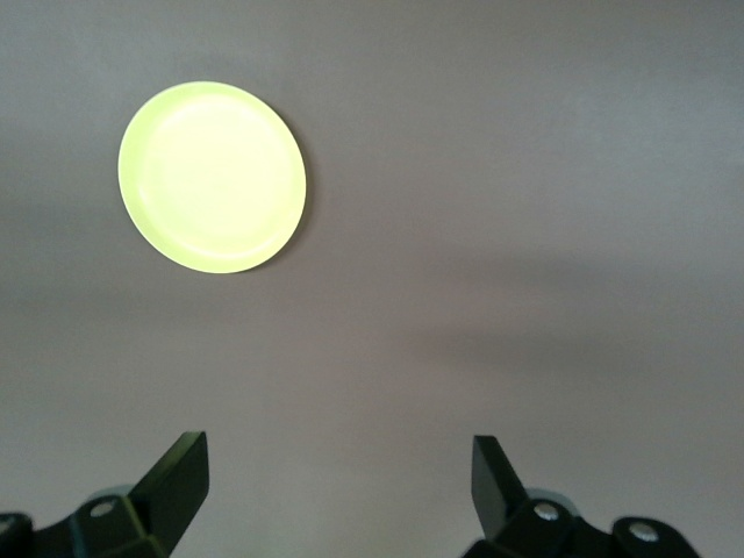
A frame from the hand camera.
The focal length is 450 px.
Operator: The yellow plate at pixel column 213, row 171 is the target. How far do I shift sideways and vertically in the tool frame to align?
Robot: 0.148 m left and 0.135 m up
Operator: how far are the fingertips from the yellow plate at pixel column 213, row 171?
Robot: 0.365 m
